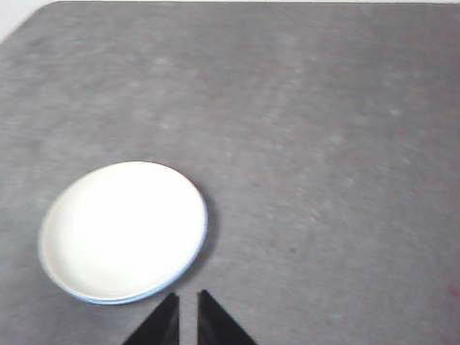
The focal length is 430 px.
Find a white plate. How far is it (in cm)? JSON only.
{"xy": [124, 232], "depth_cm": 54.9}
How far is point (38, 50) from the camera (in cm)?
90.3
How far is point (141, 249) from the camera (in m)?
0.527
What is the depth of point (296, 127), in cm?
60.7
